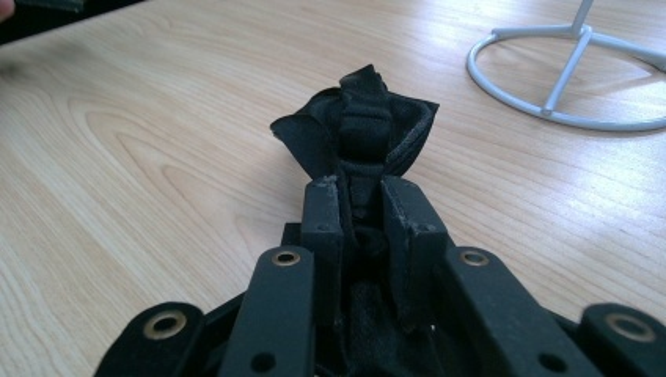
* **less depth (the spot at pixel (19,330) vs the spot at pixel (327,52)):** The spot at pixel (19,330)
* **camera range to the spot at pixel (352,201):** 11.1 centimetres
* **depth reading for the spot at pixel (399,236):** 8.3 centimetres
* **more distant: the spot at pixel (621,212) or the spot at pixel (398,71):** The spot at pixel (398,71)
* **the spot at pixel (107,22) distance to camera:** 34.0 centimetres
